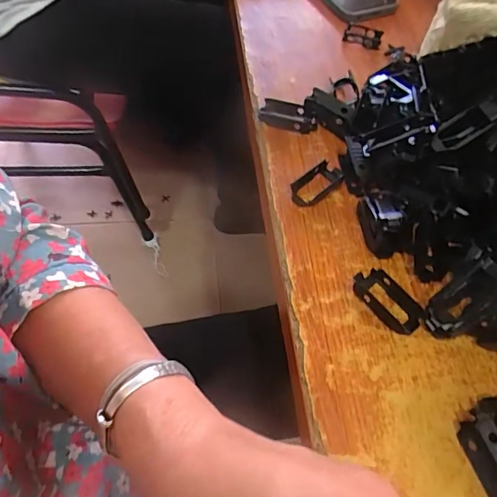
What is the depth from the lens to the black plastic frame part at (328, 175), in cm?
34.4
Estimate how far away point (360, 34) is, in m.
0.46
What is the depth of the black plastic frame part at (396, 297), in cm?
29.5
